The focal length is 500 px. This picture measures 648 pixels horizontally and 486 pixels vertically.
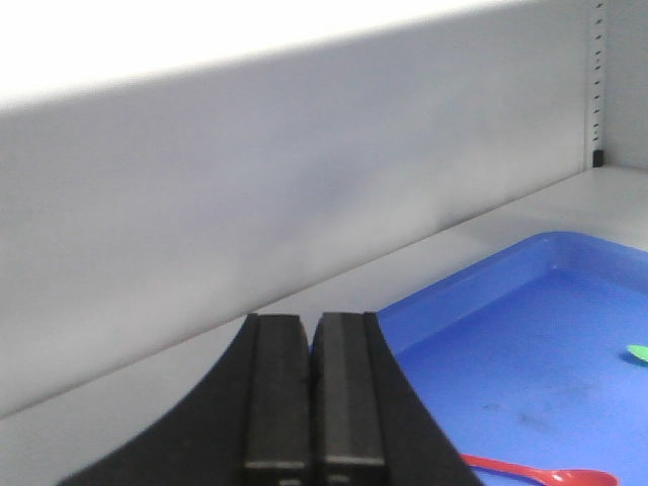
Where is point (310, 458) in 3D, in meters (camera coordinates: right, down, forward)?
(0.000, 0.035, 0.074)

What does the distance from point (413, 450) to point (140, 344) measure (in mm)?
448

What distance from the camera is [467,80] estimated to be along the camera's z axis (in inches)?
23.14

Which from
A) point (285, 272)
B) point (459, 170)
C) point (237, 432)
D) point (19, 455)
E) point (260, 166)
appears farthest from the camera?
point (459, 170)

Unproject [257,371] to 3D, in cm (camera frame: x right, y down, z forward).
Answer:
(-1.0, 2.7, 8.8)

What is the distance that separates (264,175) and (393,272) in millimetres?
175

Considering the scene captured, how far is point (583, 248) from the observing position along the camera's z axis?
1.519ft

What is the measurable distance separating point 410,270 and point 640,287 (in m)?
0.205

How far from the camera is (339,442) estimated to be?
0.078 m

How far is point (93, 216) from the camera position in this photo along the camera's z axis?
43.2 centimetres

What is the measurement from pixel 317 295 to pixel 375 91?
0.737 feet

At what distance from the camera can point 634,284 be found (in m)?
0.426

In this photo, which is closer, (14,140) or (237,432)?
(237,432)

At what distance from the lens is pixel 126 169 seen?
43.4 centimetres

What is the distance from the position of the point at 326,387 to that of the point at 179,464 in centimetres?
2.5

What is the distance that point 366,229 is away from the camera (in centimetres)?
57.4

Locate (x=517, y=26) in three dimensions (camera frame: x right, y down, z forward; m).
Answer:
(0.246, -0.231, 0.602)

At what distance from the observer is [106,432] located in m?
0.390

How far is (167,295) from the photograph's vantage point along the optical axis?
0.481m

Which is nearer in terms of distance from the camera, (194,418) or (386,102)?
(194,418)

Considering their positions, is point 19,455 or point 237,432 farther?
point 19,455

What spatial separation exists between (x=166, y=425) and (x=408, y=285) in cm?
45.0

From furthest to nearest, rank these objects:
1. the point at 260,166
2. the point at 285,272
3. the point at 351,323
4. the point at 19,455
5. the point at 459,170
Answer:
the point at 459,170
the point at 285,272
the point at 260,166
the point at 19,455
the point at 351,323
